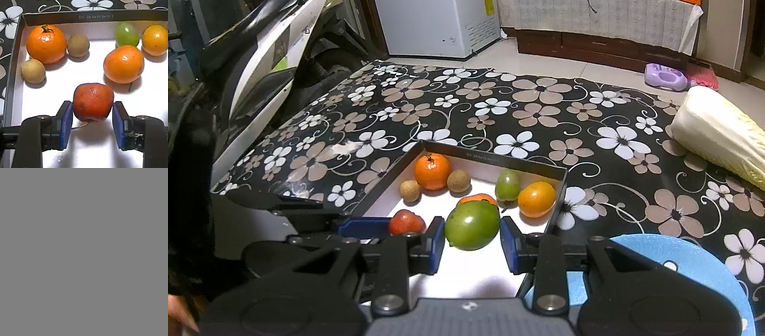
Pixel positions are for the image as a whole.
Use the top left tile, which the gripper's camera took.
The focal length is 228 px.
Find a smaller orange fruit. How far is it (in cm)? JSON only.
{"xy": [154, 40], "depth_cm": 24.1}
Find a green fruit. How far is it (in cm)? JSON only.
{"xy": [126, 33], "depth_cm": 24.6}
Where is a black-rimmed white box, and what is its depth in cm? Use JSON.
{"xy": [93, 15], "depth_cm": 24.8}
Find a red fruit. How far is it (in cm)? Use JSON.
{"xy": [93, 101], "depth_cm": 14.9}
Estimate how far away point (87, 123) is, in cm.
19.8
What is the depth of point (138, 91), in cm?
22.5
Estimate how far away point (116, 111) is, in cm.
13.3
